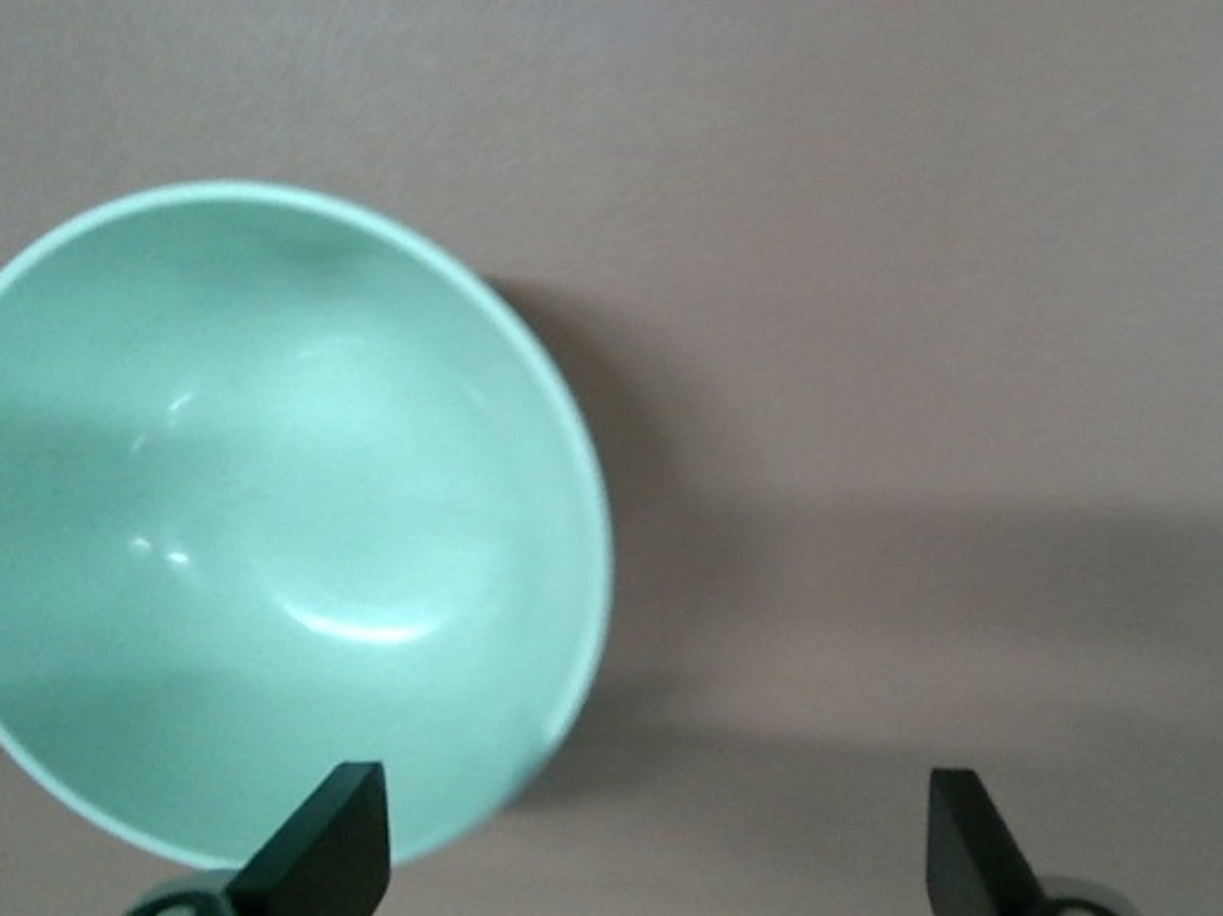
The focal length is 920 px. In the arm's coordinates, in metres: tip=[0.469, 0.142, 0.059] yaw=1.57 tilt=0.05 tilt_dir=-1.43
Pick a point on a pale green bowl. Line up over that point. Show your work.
Pale green bowl: pixel (284, 519)
Going straight down, the gripper lands at: (693, 665)
Error right in the image ≈ -0.098 m
Error up in the image ≈ 0.038 m
Image right, in the arm's axes = (cos(yaw), sin(yaw)) = (cos(1.57), sin(1.57)) = (0.001, 1.000)
Image up, in the arm's axes = (-sin(yaw), cos(yaw)) = (-1.000, 0.001)
Move = error right * image right + error up * image up = -0.098 * (0.001, 1.000) + 0.038 * (-1.000, 0.001) = (-0.038, -0.098) m
New position = tip + move = (0.469, 0.142) + (-0.038, -0.098) = (0.431, 0.044) m
Length of the move = sqrt((-0.038)^2 + (-0.098)^2) = 0.105 m
Lined up to begin with (within 0.02 m)? 0.105 >= 0.02, so no
